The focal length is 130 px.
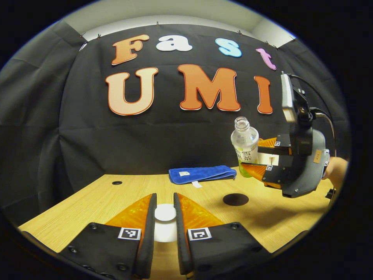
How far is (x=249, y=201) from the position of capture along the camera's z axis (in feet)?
1.186

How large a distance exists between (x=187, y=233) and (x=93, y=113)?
789mm

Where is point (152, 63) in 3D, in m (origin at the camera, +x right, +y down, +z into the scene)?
(-0.181, -0.533, 0.599)

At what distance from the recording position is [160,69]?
0.612 m

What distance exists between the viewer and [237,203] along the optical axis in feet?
1.184

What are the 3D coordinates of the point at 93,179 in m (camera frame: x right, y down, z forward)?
(-0.604, 0.304, 0.619)

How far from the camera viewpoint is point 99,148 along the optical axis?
61.3 cm

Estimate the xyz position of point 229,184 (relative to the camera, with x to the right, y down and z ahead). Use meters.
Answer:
(0.215, 0.239, 0.539)

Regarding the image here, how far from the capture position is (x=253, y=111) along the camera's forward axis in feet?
2.223

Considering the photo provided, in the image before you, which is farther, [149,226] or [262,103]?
[262,103]

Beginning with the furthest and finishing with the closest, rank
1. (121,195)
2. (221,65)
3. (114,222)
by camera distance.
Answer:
(221,65) → (121,195) → (114,222)

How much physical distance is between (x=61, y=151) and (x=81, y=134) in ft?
0.675

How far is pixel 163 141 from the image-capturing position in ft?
2.264

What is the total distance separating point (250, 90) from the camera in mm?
663

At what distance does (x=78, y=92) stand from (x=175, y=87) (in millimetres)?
626

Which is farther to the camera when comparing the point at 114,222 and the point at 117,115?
the point at 117,115

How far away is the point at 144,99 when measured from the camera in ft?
2.071

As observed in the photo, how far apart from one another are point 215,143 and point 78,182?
37.94 inches

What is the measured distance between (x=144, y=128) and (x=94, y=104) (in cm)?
37.2

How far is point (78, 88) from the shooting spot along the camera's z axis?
499 mm

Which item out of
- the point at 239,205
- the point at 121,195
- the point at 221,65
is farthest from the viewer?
the point at 221,65

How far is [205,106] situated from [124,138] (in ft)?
1.673

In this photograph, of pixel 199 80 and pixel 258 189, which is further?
pixel 199 80
